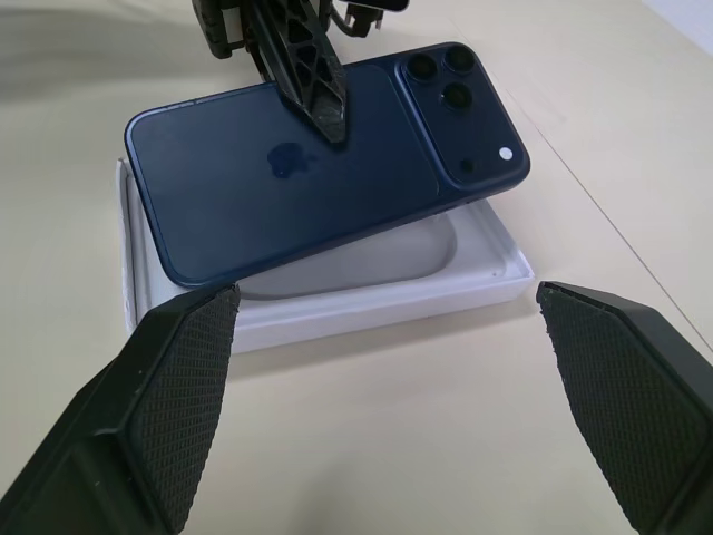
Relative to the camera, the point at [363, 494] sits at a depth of 15 centimetres.
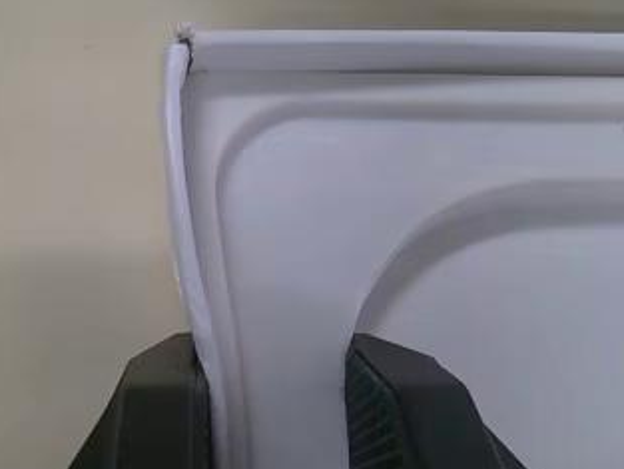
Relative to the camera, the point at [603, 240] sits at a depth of 12 centimetres.
